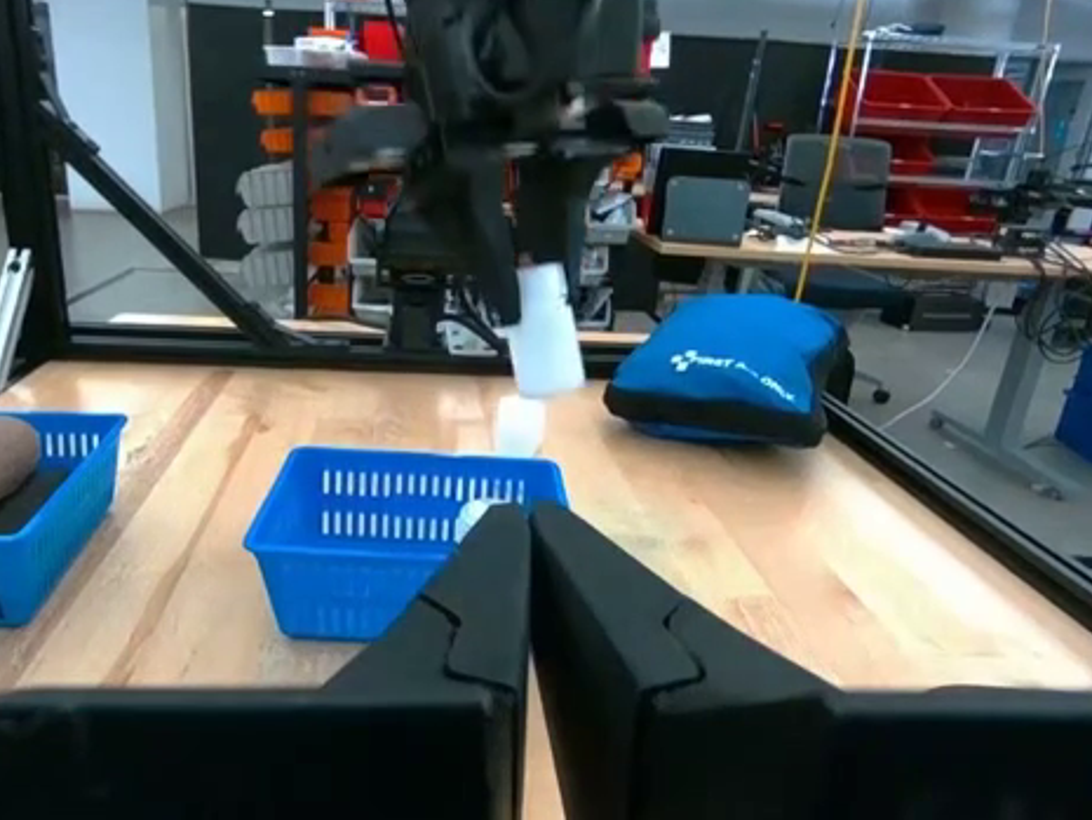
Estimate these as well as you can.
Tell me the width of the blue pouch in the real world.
16.6 cm
